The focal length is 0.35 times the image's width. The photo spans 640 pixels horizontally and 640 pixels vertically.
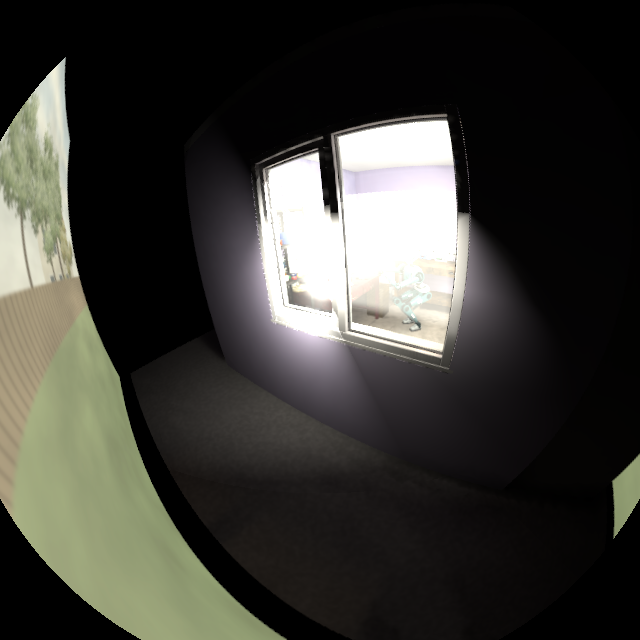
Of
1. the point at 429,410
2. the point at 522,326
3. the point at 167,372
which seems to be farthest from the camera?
the point at 167,372

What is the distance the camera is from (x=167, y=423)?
180.0 centimetres

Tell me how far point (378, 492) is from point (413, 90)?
2.245 m

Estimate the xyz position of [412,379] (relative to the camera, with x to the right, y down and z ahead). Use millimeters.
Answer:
(494, 318, 1081)

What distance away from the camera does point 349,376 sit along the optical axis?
1371 mm

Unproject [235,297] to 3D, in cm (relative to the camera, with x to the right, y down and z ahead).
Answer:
(-76.0, -20.2, 188.1)

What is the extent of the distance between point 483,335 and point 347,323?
72.4cm

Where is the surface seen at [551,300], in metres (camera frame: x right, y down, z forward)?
(0.895, -0.075, 0.513)

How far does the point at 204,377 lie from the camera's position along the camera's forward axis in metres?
2.545

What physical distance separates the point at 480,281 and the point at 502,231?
22.1 centimetres

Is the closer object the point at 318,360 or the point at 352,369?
the point at 352,369

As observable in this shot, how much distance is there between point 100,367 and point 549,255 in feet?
12.630

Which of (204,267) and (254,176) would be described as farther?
(204,267)

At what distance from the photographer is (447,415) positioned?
39.83 inches

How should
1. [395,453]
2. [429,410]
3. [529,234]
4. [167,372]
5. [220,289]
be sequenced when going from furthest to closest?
[167,372] > [220,289] > [395,453] > [429,410] > [529,234]

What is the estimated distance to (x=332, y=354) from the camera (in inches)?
54.58

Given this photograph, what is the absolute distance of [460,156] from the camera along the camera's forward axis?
0.541m

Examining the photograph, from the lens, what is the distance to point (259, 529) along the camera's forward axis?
95.6 centimetres

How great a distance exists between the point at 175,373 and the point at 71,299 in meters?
1.792

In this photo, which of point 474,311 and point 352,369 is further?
point 352,369

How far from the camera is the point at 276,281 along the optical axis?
147.4 centimetres

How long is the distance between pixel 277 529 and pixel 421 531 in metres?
0.934

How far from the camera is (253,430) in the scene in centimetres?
179.4
